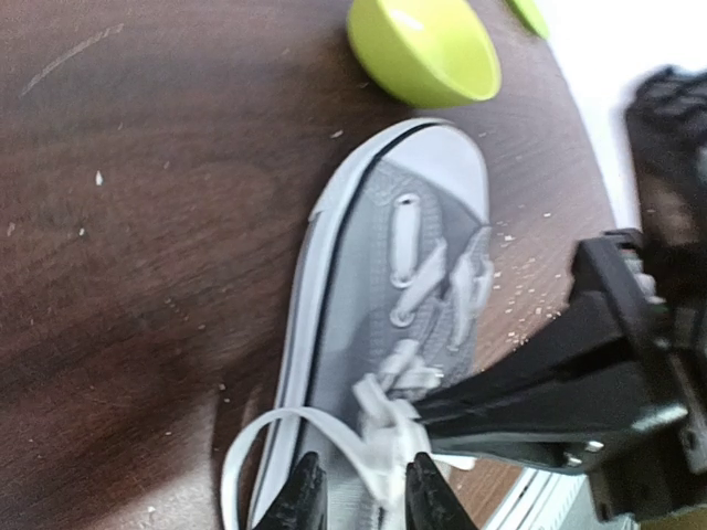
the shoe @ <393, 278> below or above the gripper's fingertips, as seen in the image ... above
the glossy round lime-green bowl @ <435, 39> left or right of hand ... right
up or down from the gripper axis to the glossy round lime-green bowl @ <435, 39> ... up
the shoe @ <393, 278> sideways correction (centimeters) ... 1.1 to the right
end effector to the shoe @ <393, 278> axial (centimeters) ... 7.3
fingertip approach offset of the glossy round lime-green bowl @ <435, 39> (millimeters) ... 222
